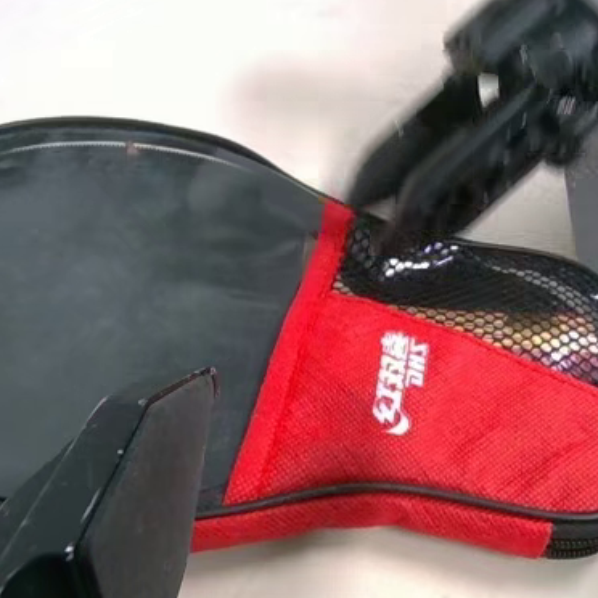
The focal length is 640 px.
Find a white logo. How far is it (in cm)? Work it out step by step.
Position in the image: (399, 402)
Edges: (378, 381), (421, 386)
Size in pixels = sqrt((421 - 378)**2 + (386 - 381)**2) = 43 px
True size ~ 1.5 cm
Depth = focal length * true size / size in pixels = 640 * 1.5 / 43 = 22.3 cm
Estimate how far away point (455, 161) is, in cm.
21.0
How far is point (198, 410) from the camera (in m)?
0.10
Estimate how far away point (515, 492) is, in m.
0.20
